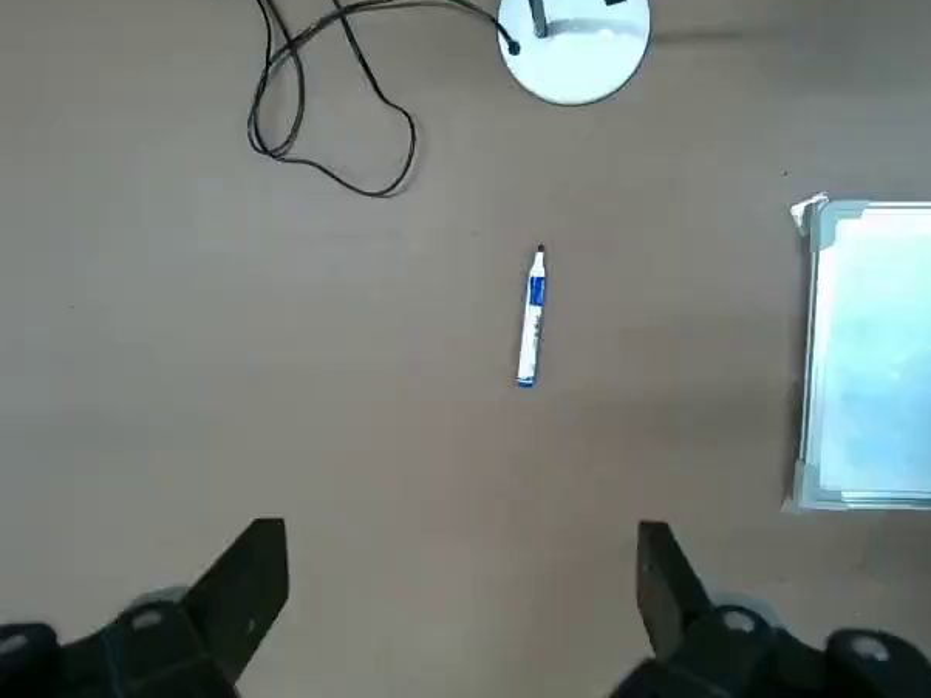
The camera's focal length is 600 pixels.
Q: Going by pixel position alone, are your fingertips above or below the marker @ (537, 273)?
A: Below.
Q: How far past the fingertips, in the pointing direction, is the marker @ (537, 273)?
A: Approx. 43.0 centimetres.
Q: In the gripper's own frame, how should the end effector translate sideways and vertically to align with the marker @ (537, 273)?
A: Right 3.9 centimetres, up 5.6 centimetres.
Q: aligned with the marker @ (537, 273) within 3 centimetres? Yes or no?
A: No.
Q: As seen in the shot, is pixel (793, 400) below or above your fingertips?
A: Above.
